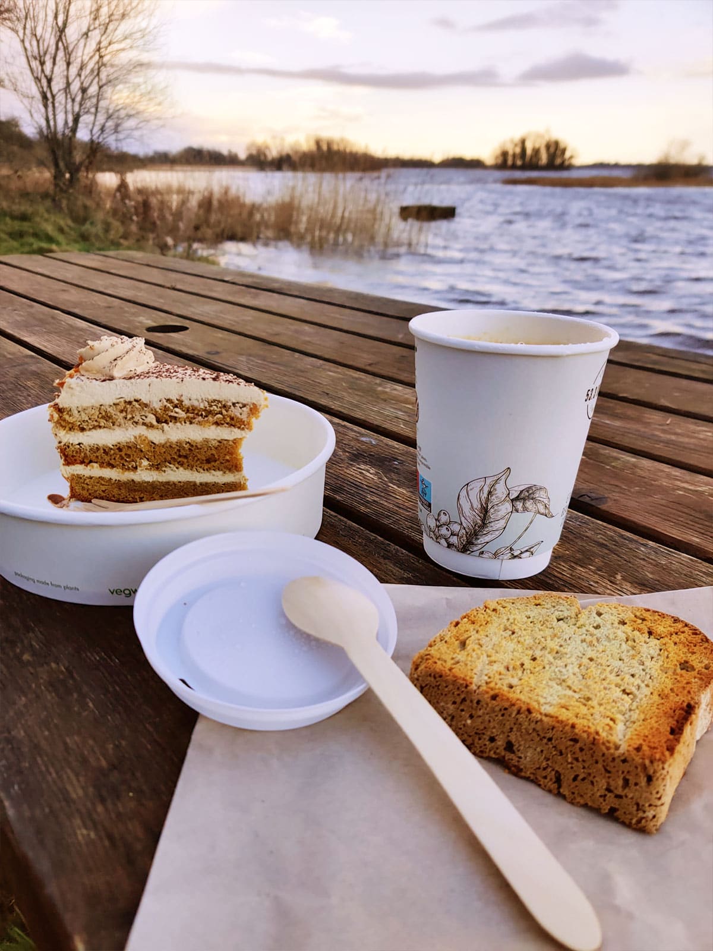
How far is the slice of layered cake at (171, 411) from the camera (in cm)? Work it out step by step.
Endpoints: (49, 407), (265, 407)
Real size: about 11.7 cm
Size in pixels = 265 - 49 = 216 px
Focal length: about 720 px
Depth = focal length * real size / size in pixels = 720 * 11.7 / 216 = 39.0 cm
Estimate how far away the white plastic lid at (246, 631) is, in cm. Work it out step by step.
Endpoints: (133, 626), (397, 626)
Real size: about 9.4 cm
Size in pixels = 397 - 133 = 264 px
Depth = focal length * real size / size in pixels = 720 * 9.4 / 264 = 25.6 cm
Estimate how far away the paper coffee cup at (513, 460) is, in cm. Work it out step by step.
Endpoints: (513, 309), (513, 580)
Real size: about 11.9 cm
Size in pixels = 580 - 309 = 271 px
Depth = focal length * real size / size in pixels = 720 * 11.9 / 271 = 31.6 cm
